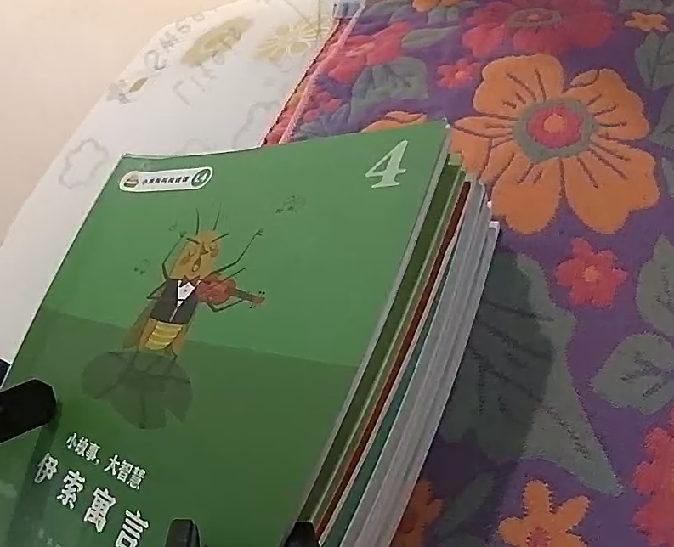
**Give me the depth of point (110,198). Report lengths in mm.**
232 mm

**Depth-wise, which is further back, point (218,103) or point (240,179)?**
Point (218,103)

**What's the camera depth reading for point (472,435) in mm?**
168 mm

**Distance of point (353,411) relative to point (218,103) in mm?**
350 mm

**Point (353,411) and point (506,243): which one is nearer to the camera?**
Point (353,411)

